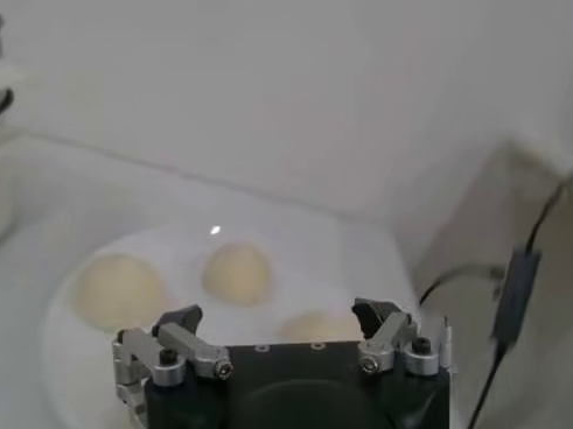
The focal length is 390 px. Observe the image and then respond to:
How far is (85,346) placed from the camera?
0.312 metres

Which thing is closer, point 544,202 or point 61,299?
point 61,299

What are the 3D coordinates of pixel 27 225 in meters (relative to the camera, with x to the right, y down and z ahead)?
(-0.318, 0.013, 0.445)

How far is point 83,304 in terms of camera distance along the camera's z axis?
34.3 cm

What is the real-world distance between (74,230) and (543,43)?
2.121ft

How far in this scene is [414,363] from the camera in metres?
0.151

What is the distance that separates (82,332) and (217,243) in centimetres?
22.1

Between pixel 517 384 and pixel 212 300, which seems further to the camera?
pixel 517 384

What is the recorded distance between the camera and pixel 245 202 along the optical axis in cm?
64.5

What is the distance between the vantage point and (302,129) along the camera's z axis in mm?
608

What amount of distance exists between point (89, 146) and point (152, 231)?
0.946 feet

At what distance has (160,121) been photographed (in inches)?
24.35

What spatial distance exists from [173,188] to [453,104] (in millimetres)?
441

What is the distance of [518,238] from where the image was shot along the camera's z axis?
0.600 m

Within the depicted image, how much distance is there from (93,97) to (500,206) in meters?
0.674

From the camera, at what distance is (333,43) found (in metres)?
0.540

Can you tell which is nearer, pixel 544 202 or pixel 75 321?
pixel 75 321

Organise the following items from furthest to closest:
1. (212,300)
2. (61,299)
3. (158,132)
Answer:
(158,132)
(212,300)
(61,299)

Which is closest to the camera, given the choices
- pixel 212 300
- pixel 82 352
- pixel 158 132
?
pixel 82 352

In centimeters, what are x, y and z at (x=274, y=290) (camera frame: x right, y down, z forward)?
(-1.5, 9.1, 45.9)

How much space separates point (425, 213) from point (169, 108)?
456 mm

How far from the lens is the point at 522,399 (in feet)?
1.851

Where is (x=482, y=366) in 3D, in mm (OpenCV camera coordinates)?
(297, 232, 601)
